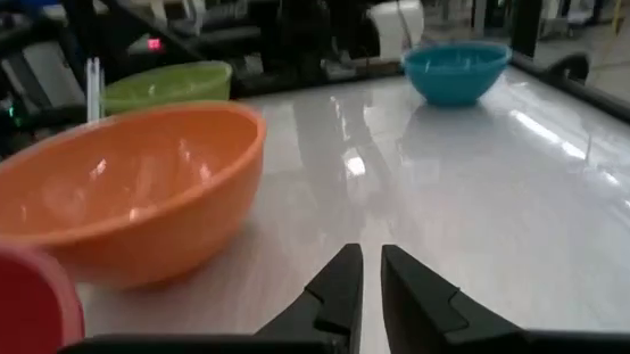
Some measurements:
### Does the part of the red bowl located at (x=23, y=302) fall inside the left half of the frame?
yes

### If the image were mistakenly rotated a full 360 degrees, which side of centre would the red bowl located at (x=23, y=302) land on, right or left?
left

